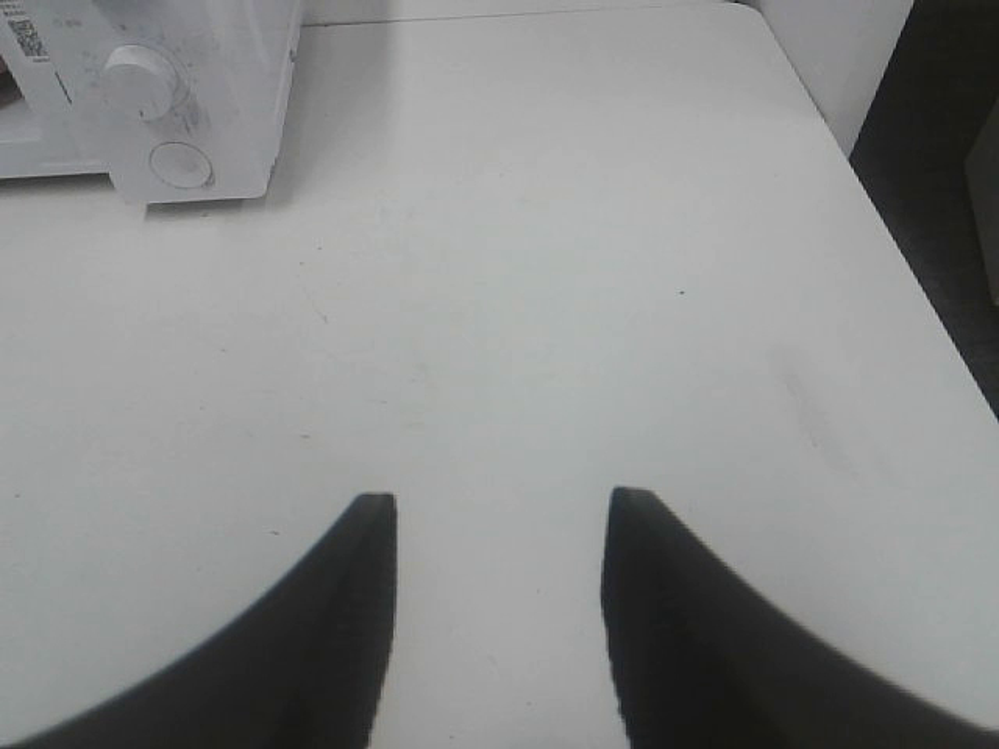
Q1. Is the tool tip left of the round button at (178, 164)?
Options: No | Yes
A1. No

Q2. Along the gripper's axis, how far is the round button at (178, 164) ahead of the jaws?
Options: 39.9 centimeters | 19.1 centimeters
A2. 39.9 centimeters

